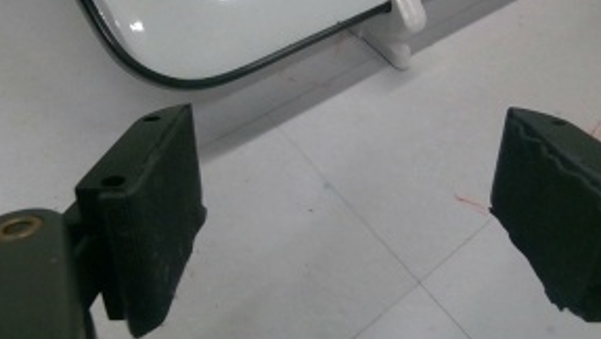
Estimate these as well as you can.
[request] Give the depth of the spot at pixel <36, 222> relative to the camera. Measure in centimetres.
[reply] I'd estimate 7.6 cm.
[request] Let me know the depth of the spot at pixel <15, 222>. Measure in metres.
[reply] That's 0.077 m.
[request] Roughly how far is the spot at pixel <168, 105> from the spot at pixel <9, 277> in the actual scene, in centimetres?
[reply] My estimate is 13.9 cm.
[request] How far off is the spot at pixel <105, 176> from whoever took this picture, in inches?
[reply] Approximately 3.1 in.
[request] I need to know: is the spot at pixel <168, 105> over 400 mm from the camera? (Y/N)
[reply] N
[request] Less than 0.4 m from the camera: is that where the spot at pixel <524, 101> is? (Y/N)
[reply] Y
